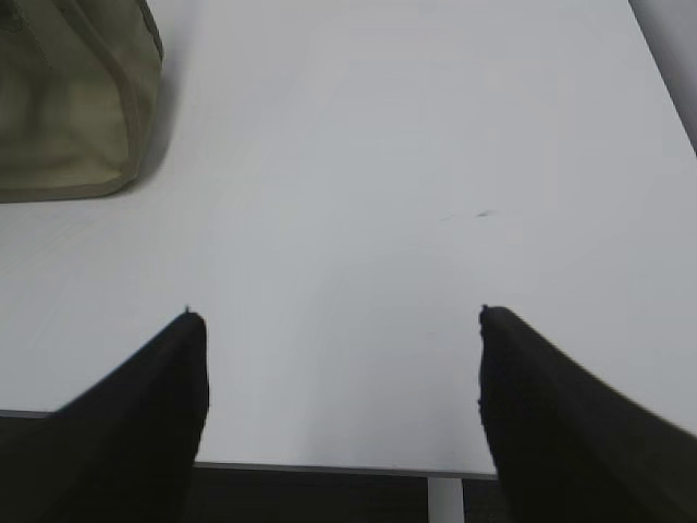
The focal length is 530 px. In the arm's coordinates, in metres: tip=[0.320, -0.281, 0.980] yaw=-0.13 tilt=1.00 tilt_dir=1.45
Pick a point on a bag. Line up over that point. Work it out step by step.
Bag: at (81, 60)
Spot straight below the gripper: (349, 493)
Gap right in the image ≈ -0.170 m
Gap up in the image ≈ 0.249 m
Image right, in the arm's axes = (cos(yaw), sin(yaw)) = (cos(-0.13), sin(-0.13)) = (0.992, -0.130)
Image up, in the arm's axes = (-sin(yaw), cos(yaw)) = (0.130, 0.992)
Move = gap right · image right + gap up · image up = -0.170 · (0.992, -0.130) + 0.249 · (0.130, 0.992) = (-0.136, 0.269) m
Target = tip + move = (0.320, -0.281) + (-0.136, 0.269) = (0.184, -0.012) m
Distance to move = √((-0.136)² + 0.269²) = 0.301 m
Lined up before moving (within 0.02 m)? 0.301 ≥ 0.02, so no
